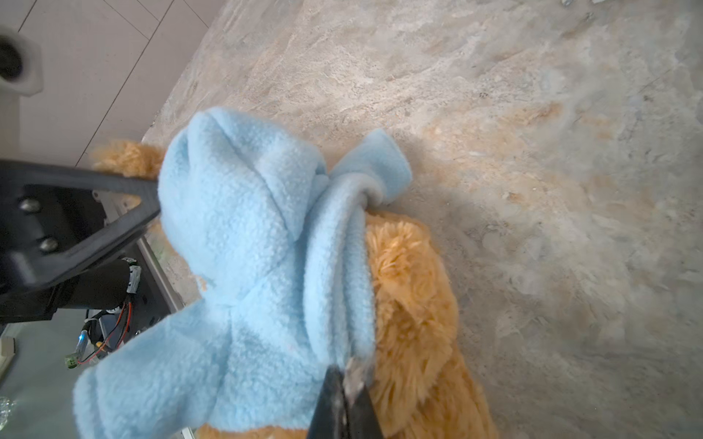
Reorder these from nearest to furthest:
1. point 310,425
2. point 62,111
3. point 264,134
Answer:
point 310,425
point 264,134
point 62,111

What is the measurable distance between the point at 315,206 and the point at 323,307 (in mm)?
42

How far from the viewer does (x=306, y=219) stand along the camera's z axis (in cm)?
10.5

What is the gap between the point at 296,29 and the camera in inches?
13.15

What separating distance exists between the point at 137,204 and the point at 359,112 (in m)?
0.199

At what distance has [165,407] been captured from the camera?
82 mm

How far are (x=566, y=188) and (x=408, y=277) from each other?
5.52 inches

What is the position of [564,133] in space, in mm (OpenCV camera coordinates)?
(150, -64, 164)

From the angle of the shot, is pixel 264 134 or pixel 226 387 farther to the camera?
pixel 264 134

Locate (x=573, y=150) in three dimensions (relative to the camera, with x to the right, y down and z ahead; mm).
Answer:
(152, -52, 160)

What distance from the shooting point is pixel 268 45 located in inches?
13.94

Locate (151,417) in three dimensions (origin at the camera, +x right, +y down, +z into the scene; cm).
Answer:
(-6.1, 5.5, 8.0)

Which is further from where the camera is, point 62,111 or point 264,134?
point 62,111

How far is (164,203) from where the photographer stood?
0.119 meters

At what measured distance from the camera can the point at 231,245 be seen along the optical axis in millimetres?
96

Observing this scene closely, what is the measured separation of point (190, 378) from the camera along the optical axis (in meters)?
0.087

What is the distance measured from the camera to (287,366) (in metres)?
0.090

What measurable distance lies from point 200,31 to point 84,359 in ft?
1.900

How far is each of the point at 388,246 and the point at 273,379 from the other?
6.2 cm

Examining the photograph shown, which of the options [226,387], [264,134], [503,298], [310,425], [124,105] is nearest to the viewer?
[310,425]

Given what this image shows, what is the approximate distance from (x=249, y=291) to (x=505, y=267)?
0.157m

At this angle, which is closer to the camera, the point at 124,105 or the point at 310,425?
the point at 310,425

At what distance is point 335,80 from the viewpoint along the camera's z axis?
0.903 ft
